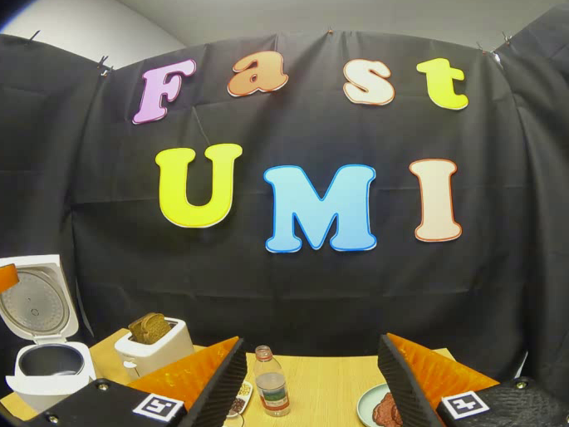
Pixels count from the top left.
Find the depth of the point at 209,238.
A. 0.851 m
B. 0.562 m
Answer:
A.
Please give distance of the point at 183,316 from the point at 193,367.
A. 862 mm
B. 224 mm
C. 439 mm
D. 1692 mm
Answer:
A.
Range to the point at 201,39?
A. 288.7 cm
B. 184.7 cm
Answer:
B.
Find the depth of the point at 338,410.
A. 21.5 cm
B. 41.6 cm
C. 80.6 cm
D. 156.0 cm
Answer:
B.
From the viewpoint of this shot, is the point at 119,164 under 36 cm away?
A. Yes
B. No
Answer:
B.
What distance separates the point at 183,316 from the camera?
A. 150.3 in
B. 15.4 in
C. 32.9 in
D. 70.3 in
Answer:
C.
